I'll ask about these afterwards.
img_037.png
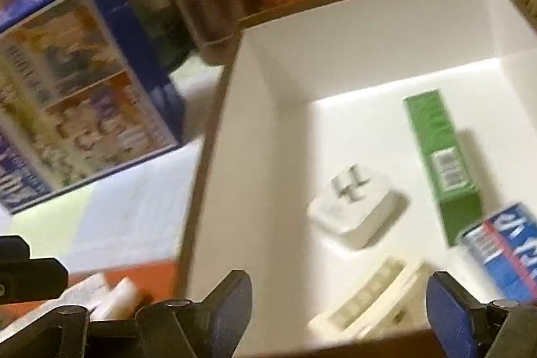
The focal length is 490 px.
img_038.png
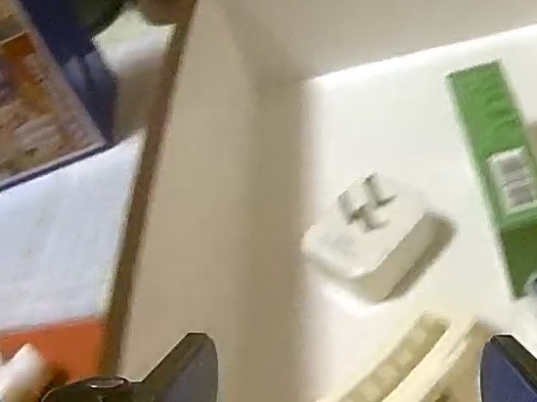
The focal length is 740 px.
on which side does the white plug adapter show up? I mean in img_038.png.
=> right
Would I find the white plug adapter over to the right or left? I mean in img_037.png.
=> right
